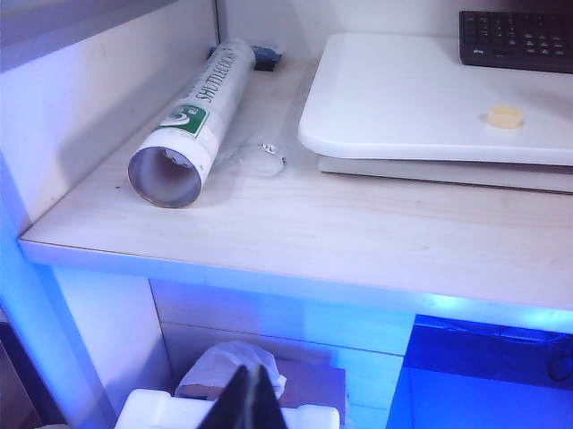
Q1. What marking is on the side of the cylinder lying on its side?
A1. A green logo and dark lettering

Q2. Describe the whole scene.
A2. A pale wooden surface holds an open-ended white tube on the left and a white board or tray on the right, with a small yellowish round object and part of a black keyboard on it. Below the surface, bright blue light falls on a white container, a crumpled whitish bag and a brownish box. The dark tip of what is probably the gripper shows at the bottom edge.

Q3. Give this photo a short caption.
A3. Desk corner under bluish light

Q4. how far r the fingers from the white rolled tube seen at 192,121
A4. 14 inches in a straight line.

